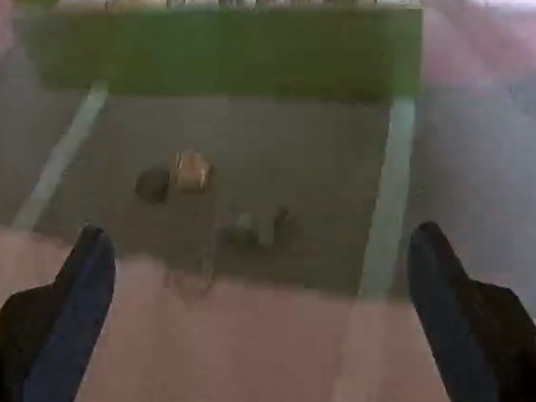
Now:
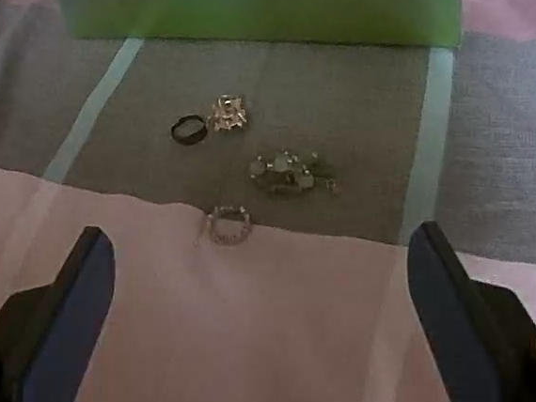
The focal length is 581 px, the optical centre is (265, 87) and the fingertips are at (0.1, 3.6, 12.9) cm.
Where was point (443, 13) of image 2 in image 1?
[404, 66]
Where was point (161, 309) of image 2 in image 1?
[127, 362]
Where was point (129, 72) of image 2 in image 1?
[95, 123]
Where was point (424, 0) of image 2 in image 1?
[385, 53]
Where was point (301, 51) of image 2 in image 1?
[264, 104]
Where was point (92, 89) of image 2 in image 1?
[59, 139]
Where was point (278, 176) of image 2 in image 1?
[241, 231]
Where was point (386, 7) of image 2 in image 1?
[347, 59]
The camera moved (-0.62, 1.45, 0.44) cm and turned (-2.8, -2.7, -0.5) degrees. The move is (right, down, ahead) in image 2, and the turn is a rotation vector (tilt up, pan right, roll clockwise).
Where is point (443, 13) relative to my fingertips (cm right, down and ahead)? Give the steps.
In image 1: (404, 66)
Lens distortion: too large to triangulate
Estimated depth ~ 31.8 cm
Right of the camera ~ 10.1 cm
Down from the camera ~ -4.2 cm
From the fingertips = (right, down, depth) - fingertips = (10.1, -4.2, 31.8) - (0.1, 3.6, 12.9) = (10.0, -7.8, 18.9) cm
If I closed now, would that point be between the fingertips? no
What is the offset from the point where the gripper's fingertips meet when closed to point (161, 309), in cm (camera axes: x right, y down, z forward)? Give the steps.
In image 1: (127, 362)
Lens distortion: too large to triangulate
Estimated depth ~ 25.1 cm
Right of the camera ~ -4.8 cm
Down from the camera ~ 10.2 cm
From the fingertips = (right, down, depth) - fingertips = (-4.8, 10.2, 25.1) - (0.1, 3.6, 12.9) = (-4.9, 6.6, 12.2) cm
If I closed now, would that point be between the fingertips? no
